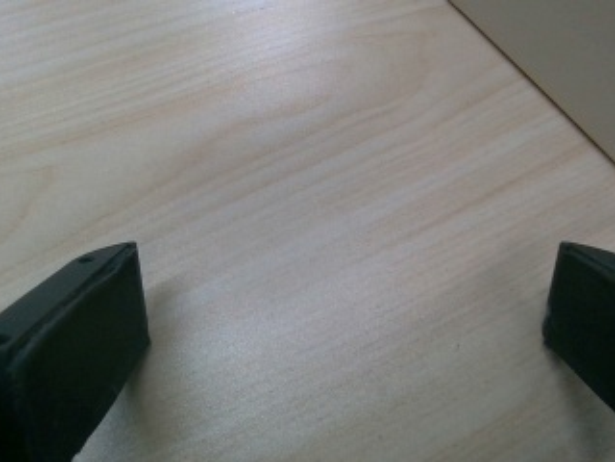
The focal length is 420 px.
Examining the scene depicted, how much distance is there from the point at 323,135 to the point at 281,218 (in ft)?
0.098

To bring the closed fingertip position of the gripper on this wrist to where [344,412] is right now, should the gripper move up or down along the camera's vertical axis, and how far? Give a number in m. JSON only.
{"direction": "down", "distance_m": 0.030}

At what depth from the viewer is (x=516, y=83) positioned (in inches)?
5.20

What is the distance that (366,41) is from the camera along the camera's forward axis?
0.462 feet

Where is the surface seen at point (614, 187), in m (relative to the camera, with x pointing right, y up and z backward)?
(0.084, 0.012, -0.114)

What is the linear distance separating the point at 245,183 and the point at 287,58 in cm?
5.0

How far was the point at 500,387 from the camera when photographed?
89 mm

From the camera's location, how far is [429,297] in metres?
0.098

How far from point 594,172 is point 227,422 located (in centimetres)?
11.6

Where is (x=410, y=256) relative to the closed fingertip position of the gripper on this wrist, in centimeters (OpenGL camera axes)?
(1.7, 0.1, 1.0)

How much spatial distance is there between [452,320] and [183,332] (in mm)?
61

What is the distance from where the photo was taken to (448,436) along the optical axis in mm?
85

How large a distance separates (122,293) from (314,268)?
1.77 inches

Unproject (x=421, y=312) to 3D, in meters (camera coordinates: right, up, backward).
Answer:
(0.026, -0.019, -0.097)

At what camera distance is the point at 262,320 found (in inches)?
3.75

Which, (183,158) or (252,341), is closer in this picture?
(252,341)

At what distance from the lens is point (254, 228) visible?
0.106 meters

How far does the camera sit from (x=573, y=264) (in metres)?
0.076

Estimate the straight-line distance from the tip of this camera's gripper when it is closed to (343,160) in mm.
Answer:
27

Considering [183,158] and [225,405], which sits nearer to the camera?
[225,405]

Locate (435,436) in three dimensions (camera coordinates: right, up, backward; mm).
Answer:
(26, -42, -85)

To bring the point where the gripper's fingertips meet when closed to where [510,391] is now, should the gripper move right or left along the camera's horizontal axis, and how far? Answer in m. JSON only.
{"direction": "right", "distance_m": 0.035}

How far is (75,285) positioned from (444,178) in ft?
0.303

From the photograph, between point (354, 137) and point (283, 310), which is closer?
point (283, 310)

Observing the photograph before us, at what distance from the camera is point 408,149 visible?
119mm
